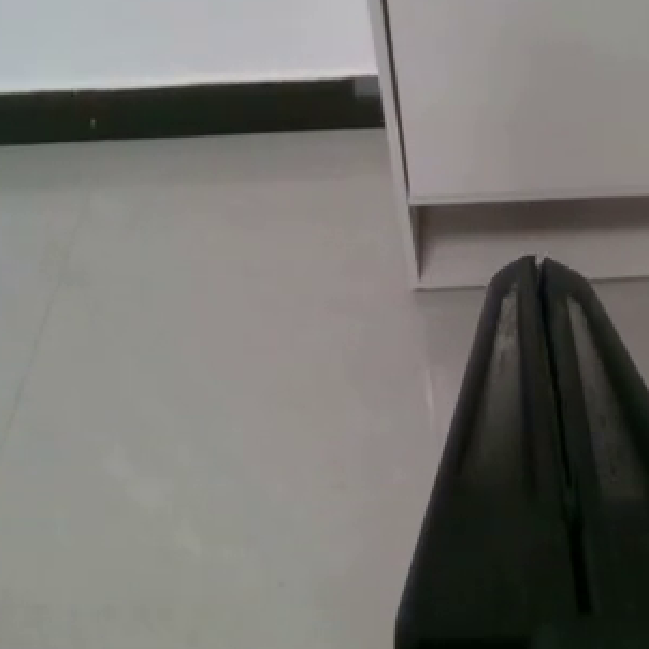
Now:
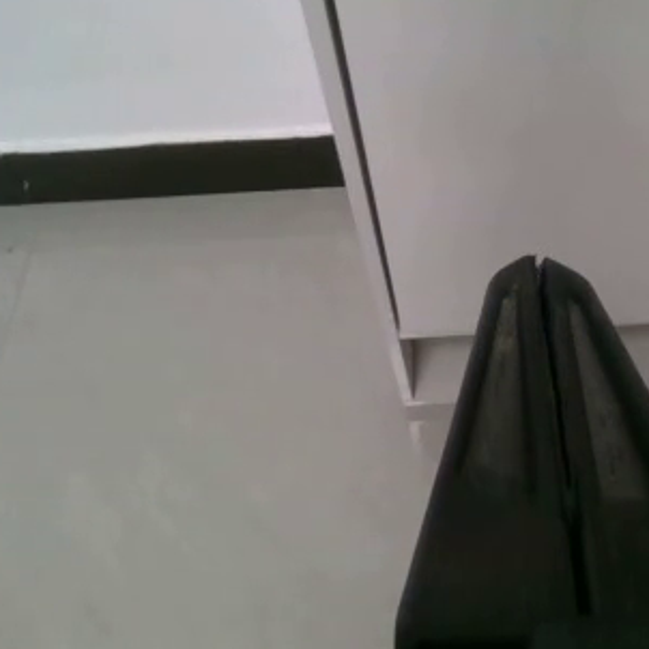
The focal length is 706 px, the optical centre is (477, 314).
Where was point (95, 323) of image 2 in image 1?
[149, 229]
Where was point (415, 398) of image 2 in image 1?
[423, 280]
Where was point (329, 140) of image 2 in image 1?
[350, 82]
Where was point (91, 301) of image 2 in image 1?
[145, 213]
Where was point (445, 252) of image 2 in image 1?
[445, 113]
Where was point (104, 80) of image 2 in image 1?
[166, 24]
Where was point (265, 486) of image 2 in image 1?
[293, 351]
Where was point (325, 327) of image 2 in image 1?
[344, 233]
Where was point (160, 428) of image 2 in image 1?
[203, 308]
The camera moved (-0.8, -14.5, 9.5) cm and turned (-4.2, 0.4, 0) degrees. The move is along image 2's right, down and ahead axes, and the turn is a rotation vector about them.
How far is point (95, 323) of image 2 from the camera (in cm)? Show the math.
Match in image 1: (149, 229)
Lens distortion: small
Corrected for the turn = (149, 229) rotated by (4.2, -0.4, 0) degrees = (139, 176)
Shift in y = 176 − 323 = -147 px
Pixels from centre = 176 − 314 = -138 px
Depth = (focal length × move down − pixels from centre × move ahead) ÷ shift = (706 × (-14.5) − (-138) × 9.5) ÷ (-147) = (-10237 − (-1311)) ÷ (-147) = -8926 ÷ (-147) = 60.7 cm
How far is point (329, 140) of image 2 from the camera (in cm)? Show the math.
Match in image 1: (350, 82)
Lens distortion: small
Corrected for the turn = (350, 82) rotated by (4.2, -0.4, 0) degrees = (341, 23)
Shift in y = 23 − 140 = -117 px
Pixels from centre = 23 − 314 = -291 px
Depth = (focal length × move down − pixels from centre × move ahead) ÷ shift = (706 × (-14.5) − (-291) × 9.5) ÷ (-117) = (-10237 − (-2764.5)) ÷ (-117) = -7472.5 ÷ (-117) = 63.9 cm
